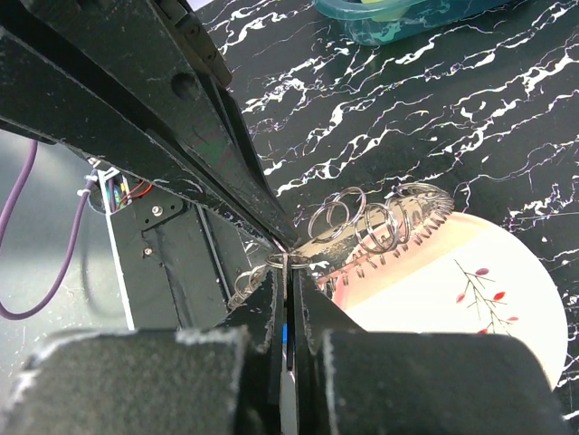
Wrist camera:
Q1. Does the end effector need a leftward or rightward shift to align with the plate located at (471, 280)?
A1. right

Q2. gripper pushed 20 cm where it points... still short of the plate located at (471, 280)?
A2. Nope.

